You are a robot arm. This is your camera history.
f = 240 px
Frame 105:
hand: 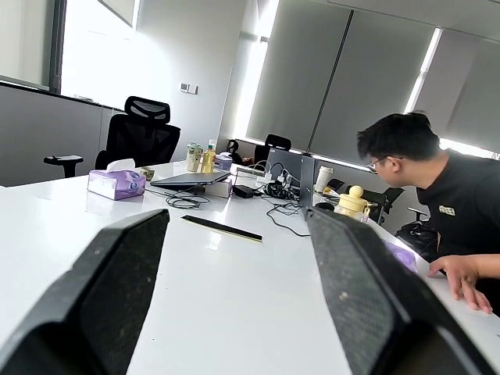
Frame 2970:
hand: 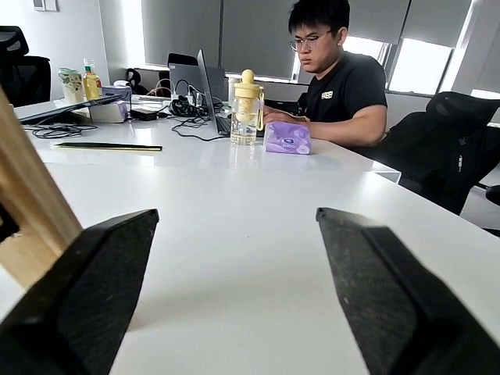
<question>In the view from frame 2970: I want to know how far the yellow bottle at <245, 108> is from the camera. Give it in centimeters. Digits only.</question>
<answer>62.4</answer>
